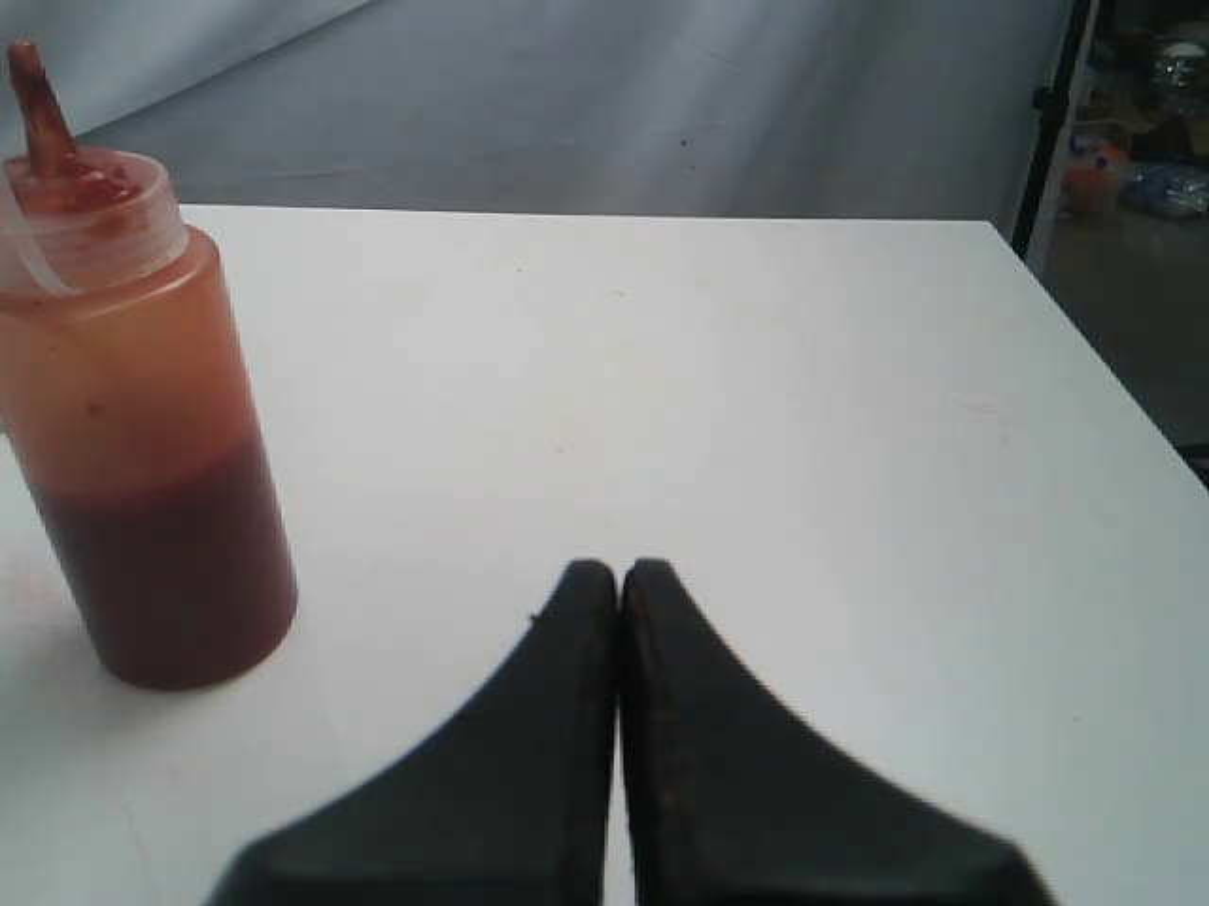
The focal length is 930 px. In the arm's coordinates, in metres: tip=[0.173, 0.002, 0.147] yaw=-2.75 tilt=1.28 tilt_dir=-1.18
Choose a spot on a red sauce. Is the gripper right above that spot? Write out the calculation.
Red sauce: pixel (172, 567)
Spot straight below the gripper: below the image
Offset right in the image ≈ -0.140 m
Offset up in the image ≈ 0.142 m
Image right, in the arm's axes = (cos(yaw), sin(yaw)) = (cos(-2.75), sin(-2.75)) = (-0.924, -0.382)
Image up, in the arm's axes = (-sin(yaw), cos(yaw)) = (0.382, -0.924)
Move = offset right × image right + offset up × image up = -0.140 × (-0.924, -0.382) + 0.142 × (0.382, -0.924) = (0.184, -0.078) m
Goal = tip + move = (0.173, 0.002) + (0.184, -0.078) = (0.357, -0.076) m
Distance to move = √(0.184² + (-0.078)²) = 0.200 m
Lined up (within 0.02 m)? 0.200 ≥ 0.02, so no
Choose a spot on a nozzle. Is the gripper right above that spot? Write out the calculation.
Nozzle: pixel (29, 85)
Spot straight below the gripper: below the image
Offset right in the image ≈ -0.151 m
Offset up in the image ≈ 0.172 m
Image right, in the arm's axes = (cos(yaw), sin(yaw)) = (cos(-2.75), sin(-2.75)) = (-0.924, -0.382)
Image up, in the arm's axes = (-sin(yaw), cos(yaw)) = (0.382, -0.924)
Move = offset right × image right + offset up × image up = -0.151 × (-0.924, -0.382) + 0.172 × (0.382, -0.924) = (0.205, -0.101) m
Goal = tip + move = (0.173, 0.002) + (0.205, -0.101) = (0.378, -0.099) m
Distance to move = √(0.205² + (-0.101)²) = 0.229 m
Lined up (within 0.02 m)? 0.229 ≥ 0.02, so no
